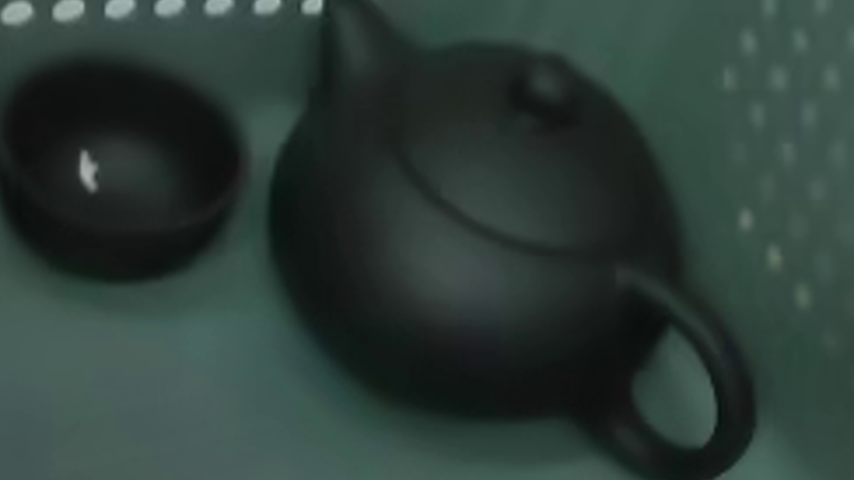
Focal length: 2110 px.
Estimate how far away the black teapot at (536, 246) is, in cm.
40.8
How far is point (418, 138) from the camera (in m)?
0.40
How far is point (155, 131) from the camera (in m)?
0.41
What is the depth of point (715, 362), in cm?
40.3
